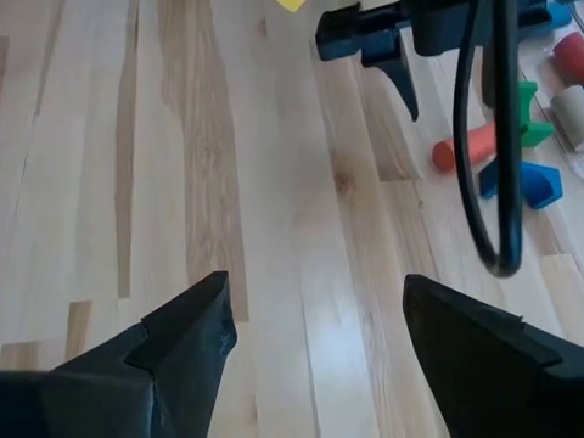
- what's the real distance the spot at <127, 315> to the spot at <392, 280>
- ~213 mm.
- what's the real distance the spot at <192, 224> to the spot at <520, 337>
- ~287 mm.
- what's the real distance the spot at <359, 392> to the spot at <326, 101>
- ~269 mm.
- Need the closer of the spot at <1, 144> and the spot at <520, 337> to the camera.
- The spot at <520, 337>.
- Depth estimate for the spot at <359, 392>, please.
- ~294 mm.
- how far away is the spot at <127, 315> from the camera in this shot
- ~293 mm.
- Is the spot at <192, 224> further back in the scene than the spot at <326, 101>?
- No.
